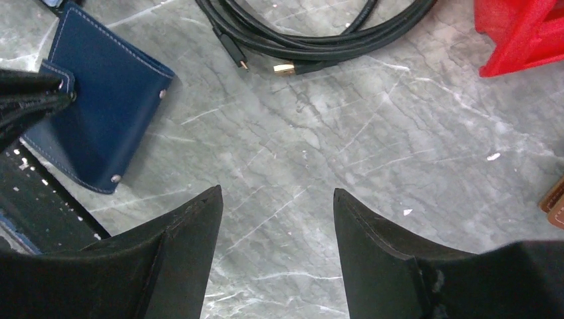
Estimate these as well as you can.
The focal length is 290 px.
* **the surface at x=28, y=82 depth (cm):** 16.2
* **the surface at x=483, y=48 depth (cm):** 17.4
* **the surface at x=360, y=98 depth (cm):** 19.1
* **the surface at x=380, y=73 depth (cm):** 18.5
